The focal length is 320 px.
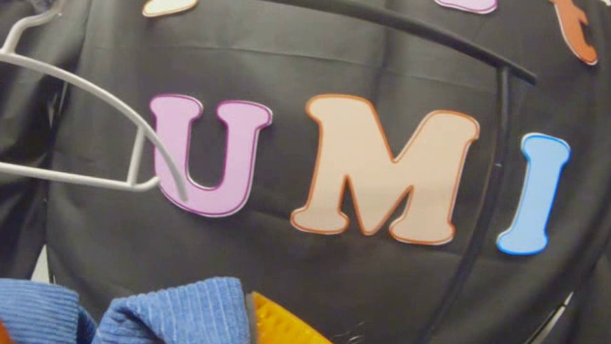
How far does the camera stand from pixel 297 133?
1.958 feet

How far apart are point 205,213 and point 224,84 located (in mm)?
316

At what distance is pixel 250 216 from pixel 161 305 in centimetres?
52.7

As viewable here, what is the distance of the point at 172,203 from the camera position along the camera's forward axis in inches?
25.12

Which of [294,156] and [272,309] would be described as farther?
[294,156]

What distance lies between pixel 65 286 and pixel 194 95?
0.796 metres

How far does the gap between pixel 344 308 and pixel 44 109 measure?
972 mm

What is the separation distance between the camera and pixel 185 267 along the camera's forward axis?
2.099 feet

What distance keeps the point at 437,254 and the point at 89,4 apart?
1252 millimetres

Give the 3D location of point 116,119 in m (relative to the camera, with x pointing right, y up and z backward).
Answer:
(-0.465, 0.153, -0.654)

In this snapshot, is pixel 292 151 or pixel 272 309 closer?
pixel 272 309

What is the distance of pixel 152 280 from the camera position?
65.1 cm

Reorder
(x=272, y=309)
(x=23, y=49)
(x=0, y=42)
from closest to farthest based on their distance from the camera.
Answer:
(x=272, y=309) → (x=0, y=42) → (x=23, y=49)

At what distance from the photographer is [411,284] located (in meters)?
0.601

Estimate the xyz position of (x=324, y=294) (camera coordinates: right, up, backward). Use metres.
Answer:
(0.054, -0.295, -0.619)

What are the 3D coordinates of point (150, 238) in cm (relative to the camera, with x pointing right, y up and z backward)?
(-36.0, -18.3, -64.8)

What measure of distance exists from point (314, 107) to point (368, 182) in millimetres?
187

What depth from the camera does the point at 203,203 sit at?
626 millimetres

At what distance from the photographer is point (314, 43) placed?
58.8 cm

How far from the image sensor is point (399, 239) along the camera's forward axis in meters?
0.600

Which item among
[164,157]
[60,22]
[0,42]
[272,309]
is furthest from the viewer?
[60,22]

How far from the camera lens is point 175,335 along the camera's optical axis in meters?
0.085

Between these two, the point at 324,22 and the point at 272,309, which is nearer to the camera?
the point at 272,309
